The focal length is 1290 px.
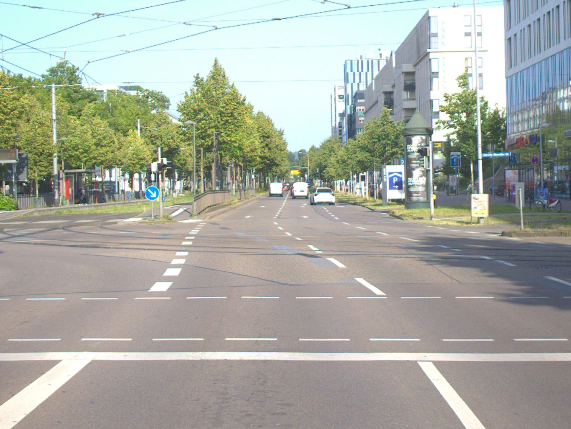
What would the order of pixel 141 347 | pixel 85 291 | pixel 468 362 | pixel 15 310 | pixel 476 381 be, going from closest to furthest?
pixel 476 381 < pixel 468 362 < pixel 141 347 < pixel 15 310 < pixel 85 291

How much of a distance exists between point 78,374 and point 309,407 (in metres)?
2.42

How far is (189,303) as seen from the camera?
16.6m

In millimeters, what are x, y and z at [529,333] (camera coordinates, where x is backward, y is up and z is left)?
(-13586, -1243, -2560)

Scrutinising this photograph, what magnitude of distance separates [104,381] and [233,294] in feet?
25.3

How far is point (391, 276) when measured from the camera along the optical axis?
20.8m

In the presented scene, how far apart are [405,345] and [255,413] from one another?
4024mm

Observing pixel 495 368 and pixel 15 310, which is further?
pixel 15 310

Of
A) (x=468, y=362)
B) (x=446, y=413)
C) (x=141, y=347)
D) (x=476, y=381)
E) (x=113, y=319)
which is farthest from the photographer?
(x=113, y=319)

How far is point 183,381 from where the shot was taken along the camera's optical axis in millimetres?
10003

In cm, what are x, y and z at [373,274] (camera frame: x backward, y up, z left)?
(-2136, -98, -146)

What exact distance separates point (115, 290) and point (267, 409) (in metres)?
9.90

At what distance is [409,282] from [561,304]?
369 cm

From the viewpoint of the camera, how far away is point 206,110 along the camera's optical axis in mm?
73368

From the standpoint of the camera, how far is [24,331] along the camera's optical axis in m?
13.7

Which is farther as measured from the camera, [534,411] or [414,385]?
[414,385]

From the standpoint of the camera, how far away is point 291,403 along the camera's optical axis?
9.14m

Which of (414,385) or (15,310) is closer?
(414,385)

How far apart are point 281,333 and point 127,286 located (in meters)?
6.22

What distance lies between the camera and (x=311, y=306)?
16.2 meters

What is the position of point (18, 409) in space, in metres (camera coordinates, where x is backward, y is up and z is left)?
(-8.81, -1.32, 1.82)

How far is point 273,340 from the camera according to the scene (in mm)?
12876

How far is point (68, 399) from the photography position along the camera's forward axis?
9.31 metres
